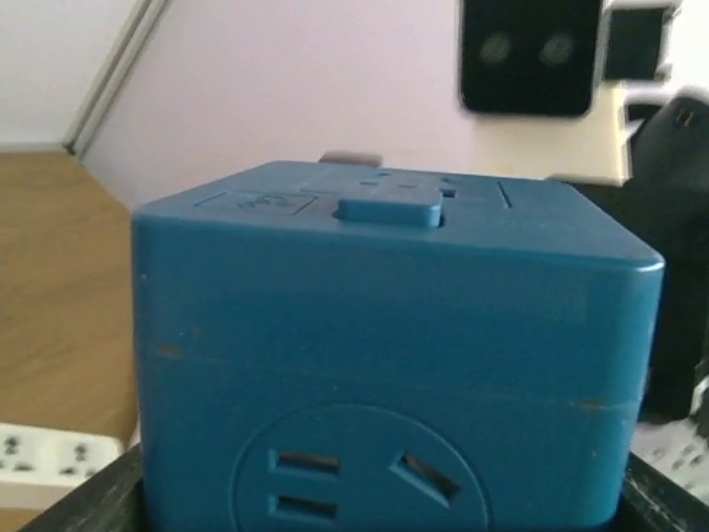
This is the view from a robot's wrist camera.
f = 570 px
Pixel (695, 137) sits 22.7 cm from the camera.
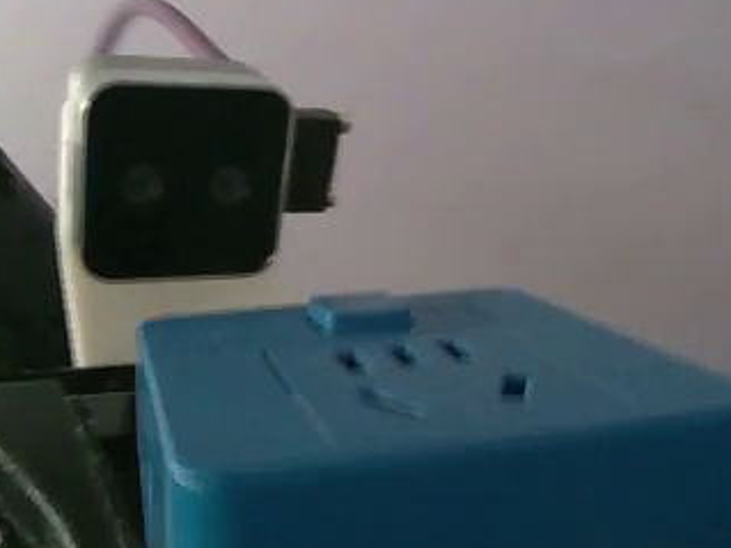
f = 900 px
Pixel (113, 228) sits 17.9 cm from the camera.
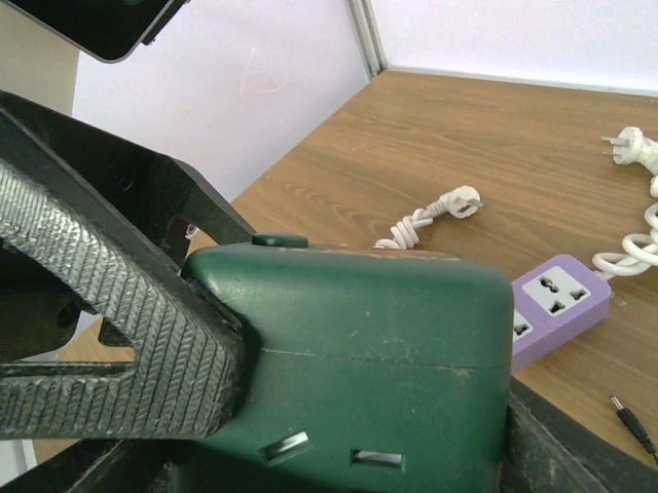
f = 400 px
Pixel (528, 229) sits 37.5 cm from the camera.
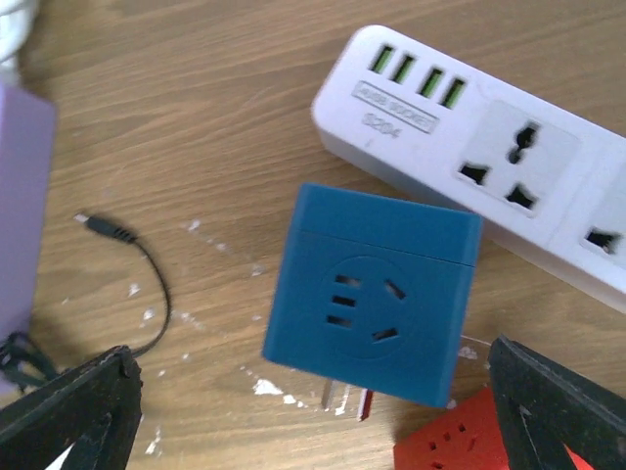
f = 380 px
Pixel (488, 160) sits 14.2 cm from the camera.
